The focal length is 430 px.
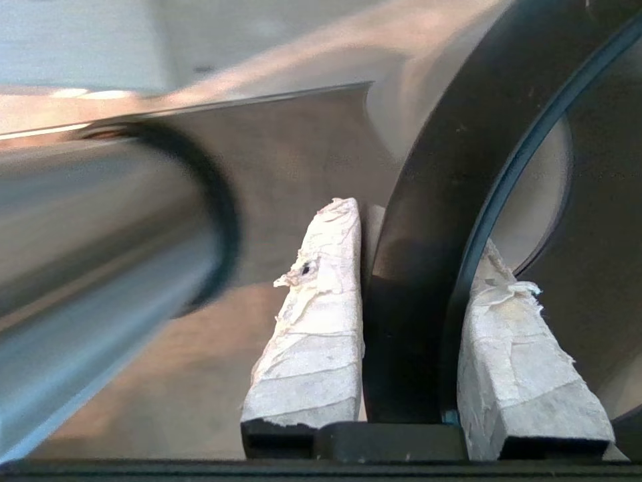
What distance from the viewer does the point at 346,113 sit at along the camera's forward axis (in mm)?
456

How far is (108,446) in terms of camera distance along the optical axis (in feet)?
2.03

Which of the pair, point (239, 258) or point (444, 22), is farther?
point (239, 258)

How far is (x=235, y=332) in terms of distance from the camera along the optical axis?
544 mm

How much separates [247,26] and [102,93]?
6.76 inches

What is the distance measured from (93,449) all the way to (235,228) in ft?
1.27

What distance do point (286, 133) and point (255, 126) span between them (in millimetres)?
34

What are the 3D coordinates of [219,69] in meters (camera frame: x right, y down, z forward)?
(-0.105, -0.178, 0.460)

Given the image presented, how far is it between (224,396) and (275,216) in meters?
0.25

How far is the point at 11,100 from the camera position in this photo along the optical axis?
498 millimetres

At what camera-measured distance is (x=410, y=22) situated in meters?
0.43

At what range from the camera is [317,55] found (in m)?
0.44

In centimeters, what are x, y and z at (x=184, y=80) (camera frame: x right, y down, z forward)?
(-14.1, -16.8, 46.9)

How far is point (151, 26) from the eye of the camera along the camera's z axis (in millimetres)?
451

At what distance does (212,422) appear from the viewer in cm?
58.7

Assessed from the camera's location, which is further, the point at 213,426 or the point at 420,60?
the point at 213,426
